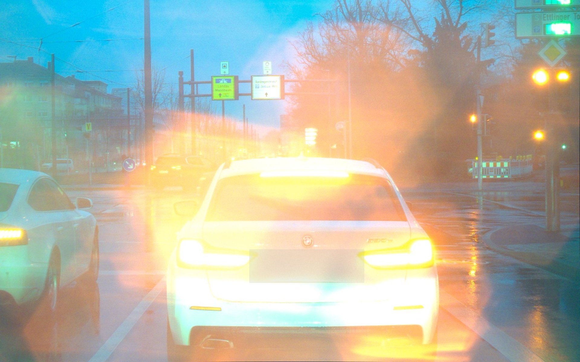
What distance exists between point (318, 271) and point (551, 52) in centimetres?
1468

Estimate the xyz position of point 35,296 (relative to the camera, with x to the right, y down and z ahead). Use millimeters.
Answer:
(-2156, 1014, 8820)

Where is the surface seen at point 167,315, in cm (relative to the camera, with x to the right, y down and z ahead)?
(-72, 82, 615)

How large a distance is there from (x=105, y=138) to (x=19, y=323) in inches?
1571

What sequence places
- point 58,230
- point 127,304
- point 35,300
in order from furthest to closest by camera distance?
point 58,230
point 35,300
point 127,304

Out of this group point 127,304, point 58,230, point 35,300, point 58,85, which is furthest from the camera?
point 58,85

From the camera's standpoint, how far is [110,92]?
47.9 metres

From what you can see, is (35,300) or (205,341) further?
(35,300)

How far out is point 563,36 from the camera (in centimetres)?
2176

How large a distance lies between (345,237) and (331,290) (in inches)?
12.8

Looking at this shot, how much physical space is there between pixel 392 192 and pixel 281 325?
1.03 m

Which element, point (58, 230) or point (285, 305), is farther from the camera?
point (58, 230)

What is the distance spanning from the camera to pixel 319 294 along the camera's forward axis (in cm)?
620

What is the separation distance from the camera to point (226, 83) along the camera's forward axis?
238 ft

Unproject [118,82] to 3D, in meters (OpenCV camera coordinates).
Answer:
(-7.85, -4.37, 47.97)

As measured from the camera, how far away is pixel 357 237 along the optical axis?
20.4 ft

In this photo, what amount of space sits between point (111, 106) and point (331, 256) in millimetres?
47114

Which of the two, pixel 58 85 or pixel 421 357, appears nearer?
pixel 421 357

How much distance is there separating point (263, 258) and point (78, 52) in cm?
4274

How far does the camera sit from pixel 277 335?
6146 millimetres

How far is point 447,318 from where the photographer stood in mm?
6222

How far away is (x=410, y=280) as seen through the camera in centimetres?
623

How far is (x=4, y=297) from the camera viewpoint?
873cm
